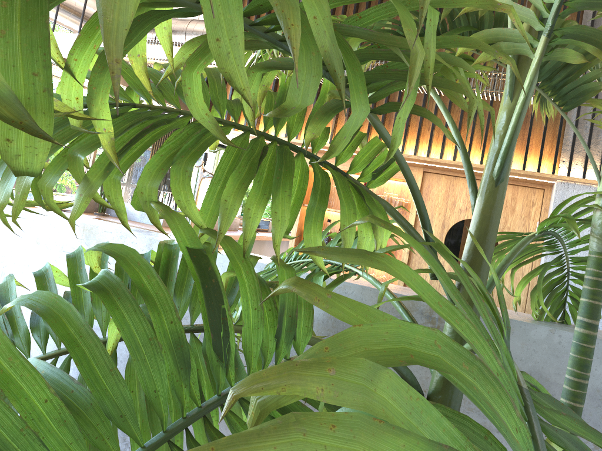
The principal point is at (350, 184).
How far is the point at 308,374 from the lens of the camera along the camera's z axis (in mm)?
314

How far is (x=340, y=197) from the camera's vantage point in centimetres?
102

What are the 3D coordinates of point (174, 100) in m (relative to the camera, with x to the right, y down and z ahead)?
(-0.38, -0.18, 1.13)

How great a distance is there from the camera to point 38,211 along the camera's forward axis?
3.20 metres

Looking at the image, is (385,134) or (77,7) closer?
(385,134)

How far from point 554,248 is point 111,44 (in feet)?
6.79

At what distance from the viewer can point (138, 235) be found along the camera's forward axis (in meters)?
2.91

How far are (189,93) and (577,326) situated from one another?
129cm

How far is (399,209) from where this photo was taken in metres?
4.56

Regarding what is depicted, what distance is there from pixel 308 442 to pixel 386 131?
2.68 feet

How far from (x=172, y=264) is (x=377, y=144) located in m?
0.58

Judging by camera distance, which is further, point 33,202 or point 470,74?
point 470,74

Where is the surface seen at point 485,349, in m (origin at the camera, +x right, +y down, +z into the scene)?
(0.14, 0.17, 0.53)

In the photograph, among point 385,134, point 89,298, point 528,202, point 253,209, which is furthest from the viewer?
point 528,202

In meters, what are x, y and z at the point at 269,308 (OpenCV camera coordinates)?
(-0.14, 0.22, 0.91)

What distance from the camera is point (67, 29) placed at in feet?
28.5

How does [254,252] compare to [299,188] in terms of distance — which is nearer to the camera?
[299,188]

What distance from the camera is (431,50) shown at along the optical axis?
1.95 ft

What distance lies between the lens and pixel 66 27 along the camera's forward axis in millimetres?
8629

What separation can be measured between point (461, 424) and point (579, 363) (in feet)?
4.04

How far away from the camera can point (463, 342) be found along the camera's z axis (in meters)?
1.27

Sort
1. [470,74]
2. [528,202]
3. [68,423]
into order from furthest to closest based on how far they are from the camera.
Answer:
[528,202] > [470,74] > [68,423]

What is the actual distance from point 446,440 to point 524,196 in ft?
13.5
